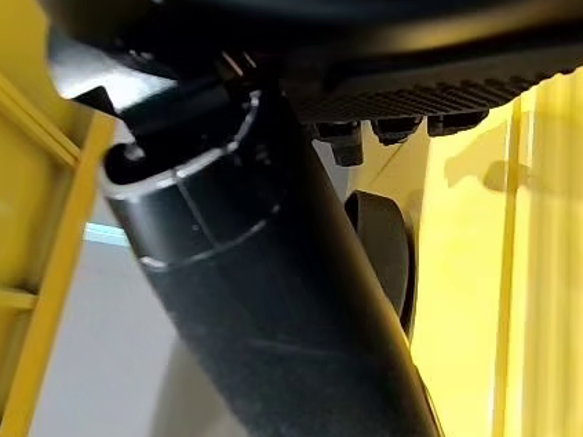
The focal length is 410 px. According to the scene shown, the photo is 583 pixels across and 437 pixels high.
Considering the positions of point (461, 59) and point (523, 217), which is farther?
point (523, 217)

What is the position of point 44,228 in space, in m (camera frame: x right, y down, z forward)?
(-0.292, 0.012, 0.542)

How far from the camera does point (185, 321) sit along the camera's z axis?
0.066 metres

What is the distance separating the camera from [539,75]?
64 mm

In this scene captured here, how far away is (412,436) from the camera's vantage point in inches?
2.79

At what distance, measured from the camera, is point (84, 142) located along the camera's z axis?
22.32 inches

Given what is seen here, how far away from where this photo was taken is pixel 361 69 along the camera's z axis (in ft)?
0.204

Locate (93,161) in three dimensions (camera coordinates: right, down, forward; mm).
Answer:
(-244, -70, 558)

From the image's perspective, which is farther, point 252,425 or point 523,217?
point 523,217

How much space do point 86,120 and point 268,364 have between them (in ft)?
2.006

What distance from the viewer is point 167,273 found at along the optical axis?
6.3 centimetres

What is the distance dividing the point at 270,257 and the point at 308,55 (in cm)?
2.9

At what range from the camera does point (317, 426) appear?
69mm

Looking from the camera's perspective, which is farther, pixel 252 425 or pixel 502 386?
pixel 502 386

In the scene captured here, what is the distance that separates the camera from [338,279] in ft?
0.206

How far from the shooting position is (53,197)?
0.551 m

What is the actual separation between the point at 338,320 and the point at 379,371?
0.039ft

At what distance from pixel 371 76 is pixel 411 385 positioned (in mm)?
52

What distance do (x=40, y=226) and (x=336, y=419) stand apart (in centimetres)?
55.7

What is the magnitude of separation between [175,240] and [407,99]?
46mm

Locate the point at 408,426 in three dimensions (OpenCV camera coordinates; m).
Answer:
(0.021, 0.036, 0.070)
